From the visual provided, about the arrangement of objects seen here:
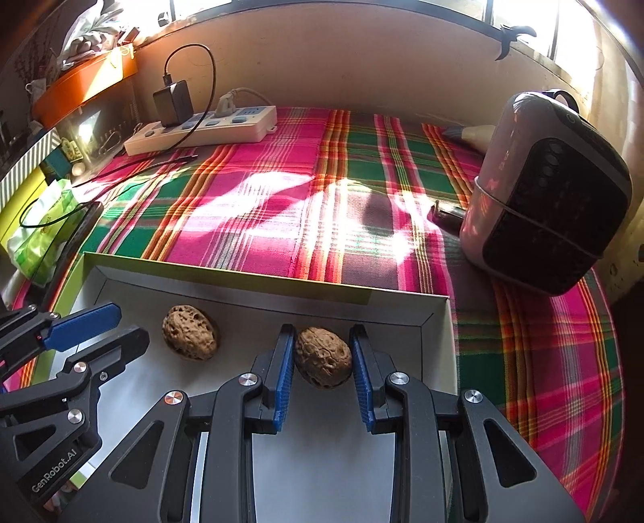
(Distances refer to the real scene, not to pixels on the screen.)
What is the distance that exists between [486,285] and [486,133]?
24.8 cm

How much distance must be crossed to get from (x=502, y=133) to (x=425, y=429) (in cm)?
14.6

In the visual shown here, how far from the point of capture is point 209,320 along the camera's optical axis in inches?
4.82

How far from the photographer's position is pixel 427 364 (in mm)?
112

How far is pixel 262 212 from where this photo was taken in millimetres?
189

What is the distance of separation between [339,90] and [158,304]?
392mm

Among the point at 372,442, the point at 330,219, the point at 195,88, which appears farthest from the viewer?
the point at 195,88

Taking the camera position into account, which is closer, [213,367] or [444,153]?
[213,367]

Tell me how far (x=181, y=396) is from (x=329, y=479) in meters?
0.080

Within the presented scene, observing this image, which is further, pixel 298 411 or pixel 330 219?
pixel 330 219

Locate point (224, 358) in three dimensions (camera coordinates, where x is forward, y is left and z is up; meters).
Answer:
(0.122, 0.052, -0.048)

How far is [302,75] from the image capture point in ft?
1.029

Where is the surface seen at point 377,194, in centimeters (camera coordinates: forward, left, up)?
(20.1, -4.9, 6.4)

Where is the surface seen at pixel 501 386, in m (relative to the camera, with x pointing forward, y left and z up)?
(0.109, -0.111, -0.071)

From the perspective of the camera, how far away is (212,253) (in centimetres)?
16.4

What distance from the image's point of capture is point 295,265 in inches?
6.27

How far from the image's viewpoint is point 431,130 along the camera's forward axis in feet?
1.002

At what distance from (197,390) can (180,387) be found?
1.1 centimetres

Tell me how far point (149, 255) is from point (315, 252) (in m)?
0.133

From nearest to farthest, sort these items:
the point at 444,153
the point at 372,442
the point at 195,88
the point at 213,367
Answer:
the point at 372,442 < the point at 213,367 < the point at 444,153 < the point at 195,88

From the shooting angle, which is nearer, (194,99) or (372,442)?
(372,442)

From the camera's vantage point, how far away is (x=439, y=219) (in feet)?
0.604

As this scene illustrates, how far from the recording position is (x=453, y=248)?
0.169 metres
